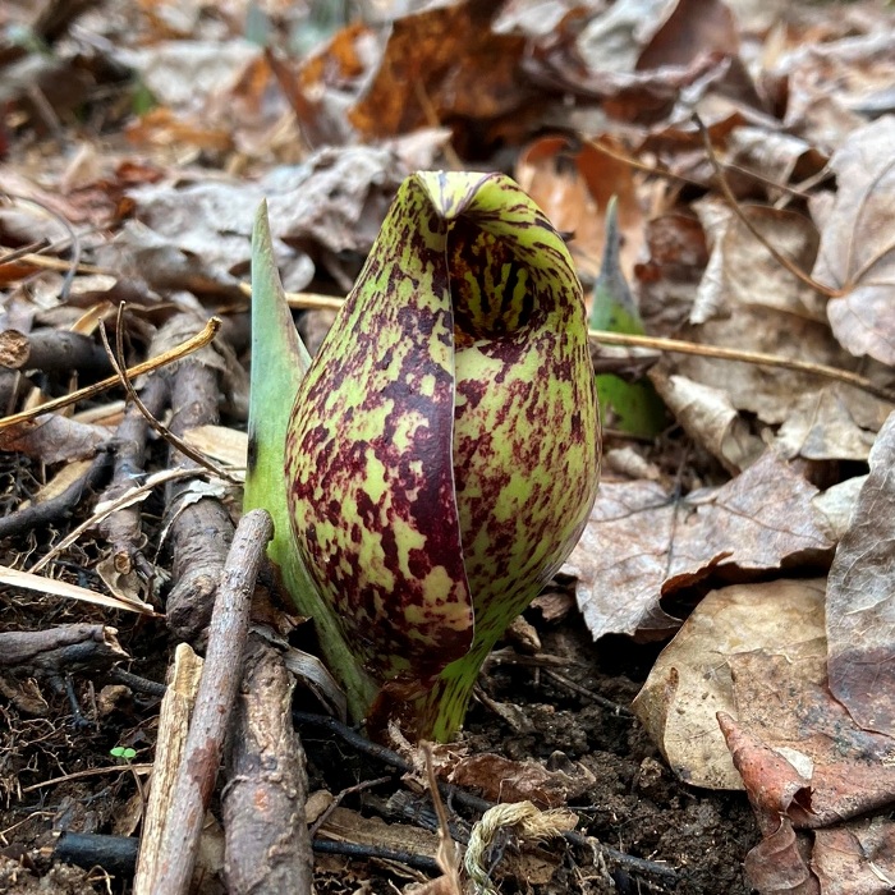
Distance from the thin stick at (x=744, y=358) to the dry brown leaf at (x=688, y=541)? Tell me briefly.
=> The distance is about 6.3 cm.
Which one is farther, camera-wise: the thin stick at (x=744, y=358) or the skunk cabbage? Tell me briefly.
=> The thin stick, it's more distant.
Find the distance between the dry brown leaf at (x=688, y=541) and the camera. Tell me briefly.
=> The depth is 35.9 cm.
Would the spot at pixel (x=760, y=156) be farther from the viewpoint than the spot at pixel (x=818, y=440)?
=> yes
I need the actual distance from the skunk cabbage at (x=439, y=445) to the spot at pixel (x=818, y=440), not the on-screen one. Tell me briefly.
=> About 16.3 cm.
